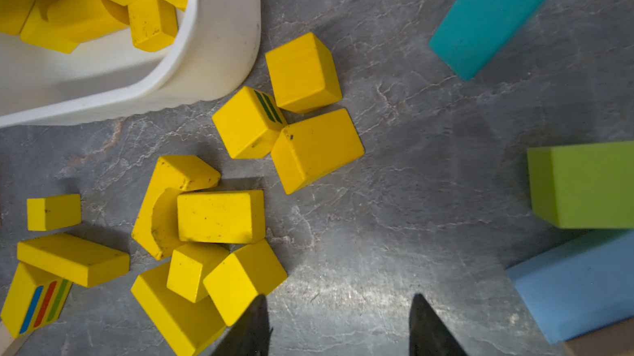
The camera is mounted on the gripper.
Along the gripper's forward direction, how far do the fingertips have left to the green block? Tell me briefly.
Around 27 mm forward.
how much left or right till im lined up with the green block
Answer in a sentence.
That's 96 mm right.
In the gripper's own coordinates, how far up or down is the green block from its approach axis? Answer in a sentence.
Move 32 mm up.
